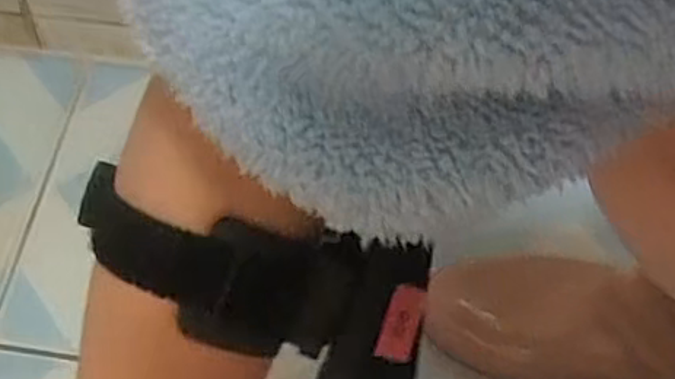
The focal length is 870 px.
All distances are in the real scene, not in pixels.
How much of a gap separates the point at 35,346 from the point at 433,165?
1.401 ft

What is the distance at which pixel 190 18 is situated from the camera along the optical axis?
196 millimetres

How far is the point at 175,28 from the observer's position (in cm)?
20.0

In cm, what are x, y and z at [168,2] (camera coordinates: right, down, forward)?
(-3.9, -4.3, 20.0)

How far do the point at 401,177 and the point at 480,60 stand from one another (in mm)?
36

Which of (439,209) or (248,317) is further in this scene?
(248,317)

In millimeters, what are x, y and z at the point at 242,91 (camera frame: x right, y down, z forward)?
(-21, -22, 195)

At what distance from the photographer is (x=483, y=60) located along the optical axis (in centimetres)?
17.2

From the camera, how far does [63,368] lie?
539 millimetres

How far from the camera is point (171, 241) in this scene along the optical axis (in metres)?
0.238

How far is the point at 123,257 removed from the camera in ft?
0.797

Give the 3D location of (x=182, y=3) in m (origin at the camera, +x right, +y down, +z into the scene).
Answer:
(-0.035, -0.042, 0.197)

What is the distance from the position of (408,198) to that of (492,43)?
0.144ft

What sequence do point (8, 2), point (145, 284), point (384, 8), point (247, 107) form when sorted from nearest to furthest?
point (384, 8)
point (247, 107)
point (145, 284)
point (8, 2)

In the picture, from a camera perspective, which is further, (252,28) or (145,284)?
(145,284)

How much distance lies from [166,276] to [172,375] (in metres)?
0.031

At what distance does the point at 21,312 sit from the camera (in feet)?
1.850

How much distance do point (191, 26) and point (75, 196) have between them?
1.439ft

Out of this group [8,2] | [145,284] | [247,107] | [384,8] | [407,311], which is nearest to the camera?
[384,8]

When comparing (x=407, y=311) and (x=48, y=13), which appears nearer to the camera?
(x=407, y=311)

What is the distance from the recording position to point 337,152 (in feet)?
0.653

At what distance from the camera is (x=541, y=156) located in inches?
7.66

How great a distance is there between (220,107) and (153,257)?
0.195 feet
